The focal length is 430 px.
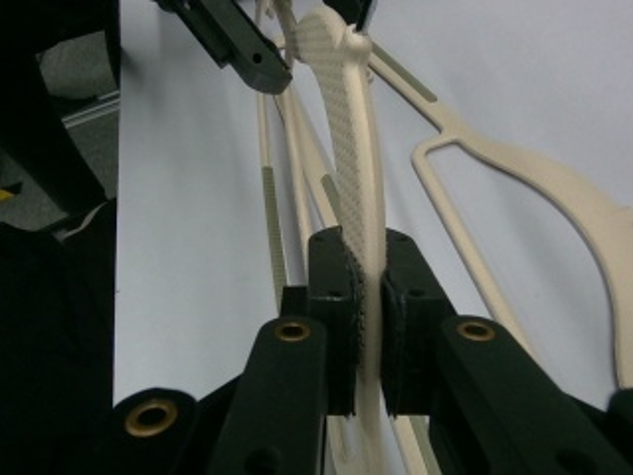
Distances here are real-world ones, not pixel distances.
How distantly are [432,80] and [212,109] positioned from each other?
0.139m

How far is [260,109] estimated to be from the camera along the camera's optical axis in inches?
10.60

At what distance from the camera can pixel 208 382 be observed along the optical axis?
191 millimetres

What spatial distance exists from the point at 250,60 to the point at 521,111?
0.163m

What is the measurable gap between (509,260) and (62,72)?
1.890 m

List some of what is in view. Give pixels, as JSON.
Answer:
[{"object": "cream plastic hanger", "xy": [351, 149]}]

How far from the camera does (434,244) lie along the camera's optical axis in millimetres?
202

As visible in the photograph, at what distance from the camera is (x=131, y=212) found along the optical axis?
25.1 cm

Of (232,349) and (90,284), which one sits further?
(90,284)

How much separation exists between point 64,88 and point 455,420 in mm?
1866

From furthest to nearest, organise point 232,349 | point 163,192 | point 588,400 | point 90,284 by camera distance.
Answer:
point 90,284 → point 163,192 → point 232,349 → point 588,400

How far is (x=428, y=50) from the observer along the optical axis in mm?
265

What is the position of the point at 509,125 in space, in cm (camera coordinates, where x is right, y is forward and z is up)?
(10.2, 22.6, 5.9)

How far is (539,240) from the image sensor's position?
0.192 m

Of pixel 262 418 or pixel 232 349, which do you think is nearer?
pixel 262 418

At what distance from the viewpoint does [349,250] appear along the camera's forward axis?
10.0 centimetres

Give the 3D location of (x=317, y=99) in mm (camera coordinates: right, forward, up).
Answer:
(1, 264, 84)

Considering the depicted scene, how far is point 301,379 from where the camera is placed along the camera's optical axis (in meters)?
0.060
